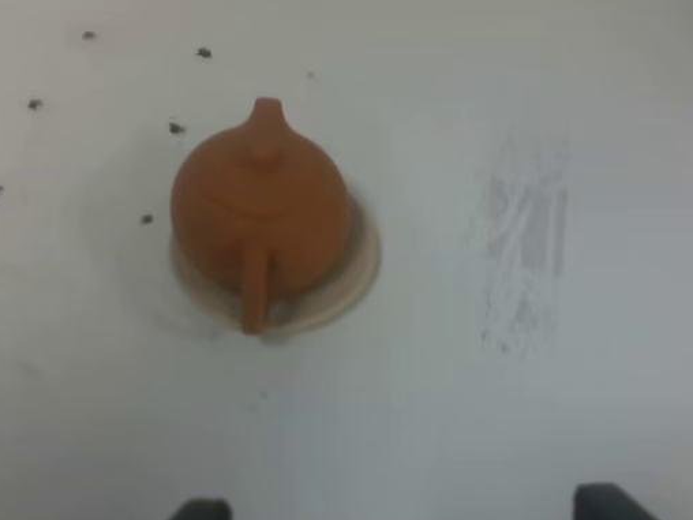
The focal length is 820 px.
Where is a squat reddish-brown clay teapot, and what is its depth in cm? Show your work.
Position in the image: (261, 206)
Endpoints: (204, 142), (317, 282)
Size in pixels = sqrt((317 - 204)^2 + (282 - 142)^2) = 180 px
True size ≈ 8.7 cm
Depth = focal length * true size / size in pixels = 820 * 8.7 / 180 = 39.6 cm
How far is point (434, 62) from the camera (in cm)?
54.7
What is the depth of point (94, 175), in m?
0.471
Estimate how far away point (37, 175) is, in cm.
46.9
